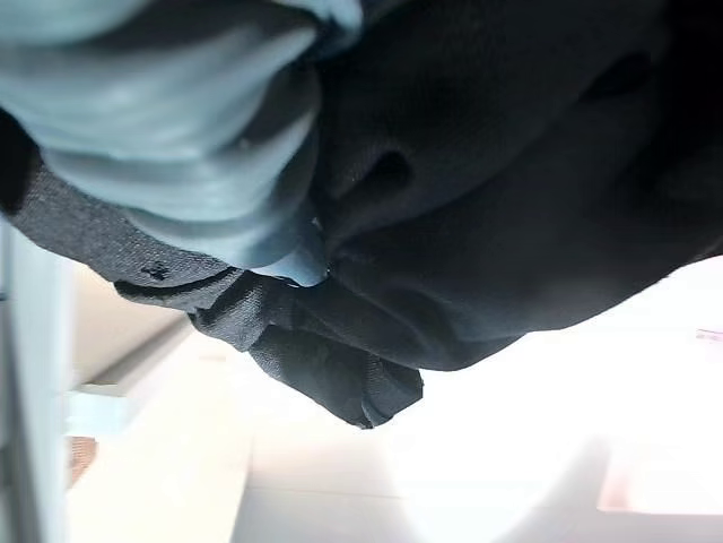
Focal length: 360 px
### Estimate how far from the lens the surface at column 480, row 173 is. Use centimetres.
7.6 cm

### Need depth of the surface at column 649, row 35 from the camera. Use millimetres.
63 mm

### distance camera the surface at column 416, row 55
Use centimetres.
6.7 cm

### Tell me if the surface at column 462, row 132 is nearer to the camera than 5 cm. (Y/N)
N

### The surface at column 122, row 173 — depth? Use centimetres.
6.6 cm

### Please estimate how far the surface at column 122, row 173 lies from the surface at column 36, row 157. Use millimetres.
43 mm

